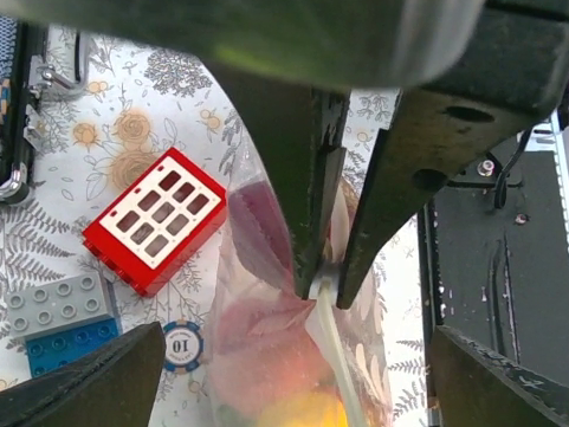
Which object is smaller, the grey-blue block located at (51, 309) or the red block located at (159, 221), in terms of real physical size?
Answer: grey-blue block
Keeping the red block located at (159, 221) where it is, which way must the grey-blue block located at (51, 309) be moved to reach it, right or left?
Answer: right
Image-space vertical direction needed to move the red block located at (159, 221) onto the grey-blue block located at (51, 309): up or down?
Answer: down
